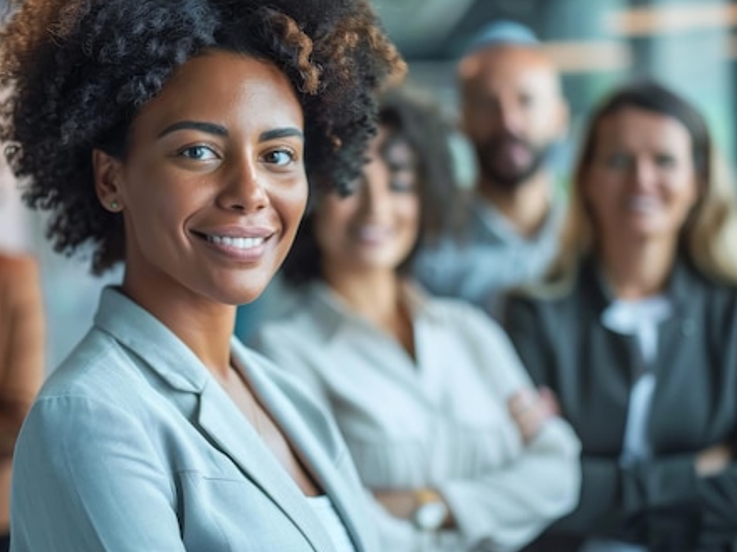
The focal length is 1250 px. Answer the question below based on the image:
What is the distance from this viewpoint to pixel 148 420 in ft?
4.50

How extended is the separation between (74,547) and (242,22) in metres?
0.65

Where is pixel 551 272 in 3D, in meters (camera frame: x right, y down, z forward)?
(0.46, -0.01, 3.19)

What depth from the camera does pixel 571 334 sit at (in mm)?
3032

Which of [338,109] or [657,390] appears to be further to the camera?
[657,390]

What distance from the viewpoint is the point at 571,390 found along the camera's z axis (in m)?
2.98

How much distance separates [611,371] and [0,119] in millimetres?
1727

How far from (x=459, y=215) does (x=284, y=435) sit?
1.49m

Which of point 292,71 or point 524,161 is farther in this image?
point 524,161

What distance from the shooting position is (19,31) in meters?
1.56

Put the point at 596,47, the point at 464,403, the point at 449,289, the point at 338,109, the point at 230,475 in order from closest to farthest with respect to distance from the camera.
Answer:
1. the point at 230,475
2. the point at 338,109
3. the point at 464,403
4. the point at 449,289
5. the point at 596,47

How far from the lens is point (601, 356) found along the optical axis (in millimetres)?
2982

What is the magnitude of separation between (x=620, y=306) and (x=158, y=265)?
179 cm

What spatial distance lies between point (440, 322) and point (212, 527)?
5.02ft

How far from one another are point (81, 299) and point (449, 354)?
234 centimetres

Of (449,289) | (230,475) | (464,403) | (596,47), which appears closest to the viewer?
(230,475)

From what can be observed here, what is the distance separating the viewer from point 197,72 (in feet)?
4.82

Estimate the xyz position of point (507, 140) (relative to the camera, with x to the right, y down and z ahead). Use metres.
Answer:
(0.41, -0.40, 3.73)

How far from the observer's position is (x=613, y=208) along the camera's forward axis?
3.08 meters

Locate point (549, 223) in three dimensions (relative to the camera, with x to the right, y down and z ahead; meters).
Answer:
(0.54, -0.16, 3.78)

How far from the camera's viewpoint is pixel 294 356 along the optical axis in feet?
8.73

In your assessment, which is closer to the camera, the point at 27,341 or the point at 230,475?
the point at 230,475

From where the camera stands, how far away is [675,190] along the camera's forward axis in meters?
3.03
